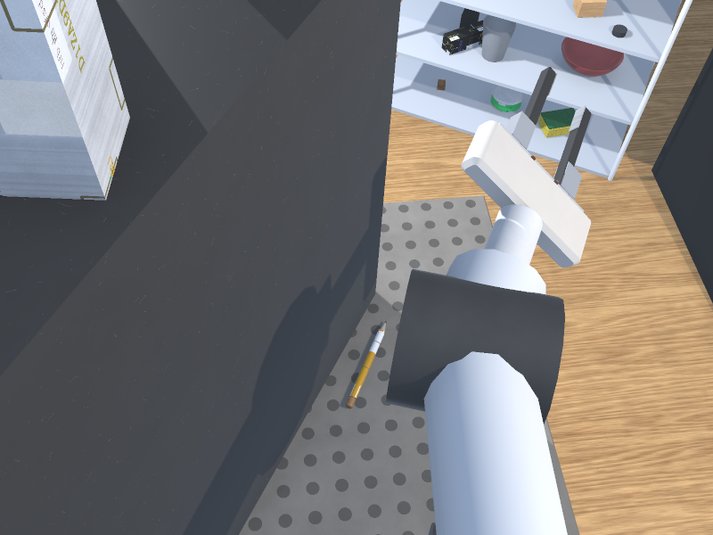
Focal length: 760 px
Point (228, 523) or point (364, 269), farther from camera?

point (364, 269)

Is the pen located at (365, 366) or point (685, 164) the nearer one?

the pen located at (365, 366)

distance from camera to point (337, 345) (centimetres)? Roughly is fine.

~84 centimeters

